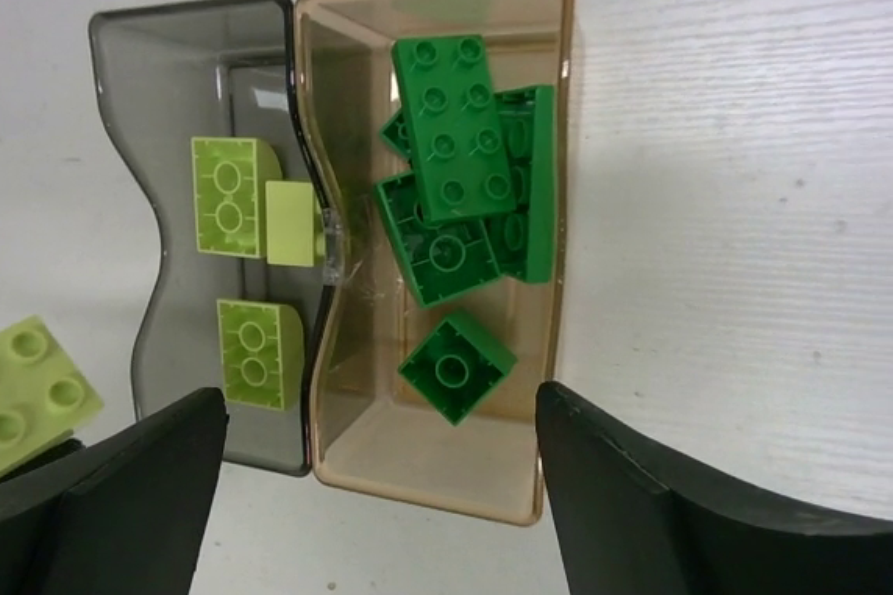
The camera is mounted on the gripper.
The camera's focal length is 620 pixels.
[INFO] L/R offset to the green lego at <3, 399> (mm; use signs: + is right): -95
